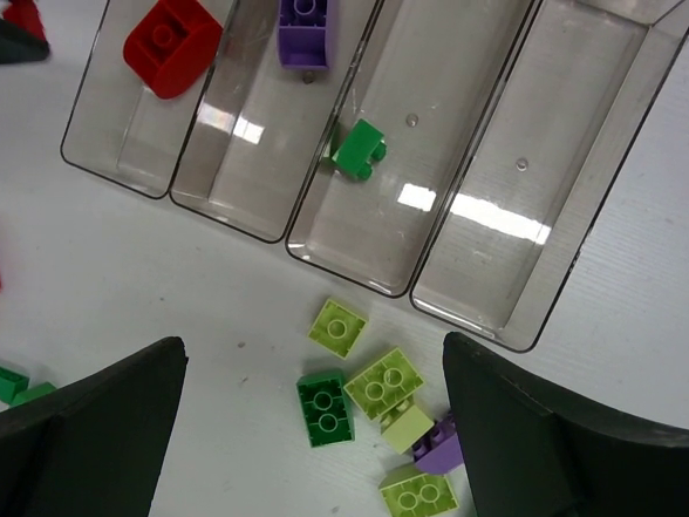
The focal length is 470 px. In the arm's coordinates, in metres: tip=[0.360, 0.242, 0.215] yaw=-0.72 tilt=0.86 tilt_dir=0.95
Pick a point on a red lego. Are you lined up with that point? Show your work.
Red lego: pixel (172, 45)
Where the gripper would land if it went straight down: (353, 305)
Error right in the image ~ -0.109 m
Error up in the image ~ 0.172 m
Image right, in the arm's axes = (cos(yaw), sin(yaw)) = (cos(-0.72), sin(-0.72)) = (0.752, -0.659)
Image up, in the arm's axes = (-sin(yaw), cos(yaw)) = (0.659, 0.752)
Move = error right * image right + error up * image up = -0.109 * (0.752, -0.659) + 0.172 * (0.659, 0.752) = (0.031, 0.201) m
New position = tip + move = (0.360, 0.242) + (0.031, 0.201) = (0.391, 0.443) m
Length of the move = sqrt(0.031**2 + 0.201**2) = 0.203 m
Lined up (within 0.02 m)? 0.203 >= 0.02, so no
